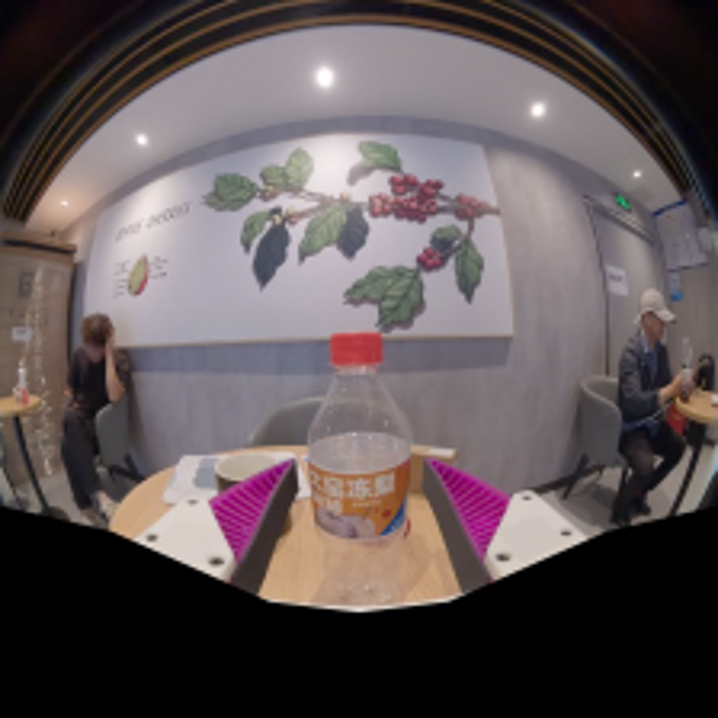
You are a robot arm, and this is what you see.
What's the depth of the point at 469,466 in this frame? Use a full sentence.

From the viewpoint of this photo, the point at 469,466 is 140 cm away.

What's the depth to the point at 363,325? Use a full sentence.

The distance from the camera to the point at 363,325 is 131 cm.

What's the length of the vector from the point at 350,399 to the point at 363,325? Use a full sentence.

Taking depth into account, the point at 350,399 and the point at 363,325 are 117 cm apart.

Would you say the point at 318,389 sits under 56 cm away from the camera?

No

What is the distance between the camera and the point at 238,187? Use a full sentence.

From the look of it, the point at 238,187 is 126 cm from the camera.

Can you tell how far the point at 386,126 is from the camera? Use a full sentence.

Seen from the camera, the point at 386,126 lies at a depth of 125 cm.

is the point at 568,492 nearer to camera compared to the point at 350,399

No

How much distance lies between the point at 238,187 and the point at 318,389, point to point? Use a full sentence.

The straight-line distance between the point at 238,187 and the point at 318,389 is 122 cm.

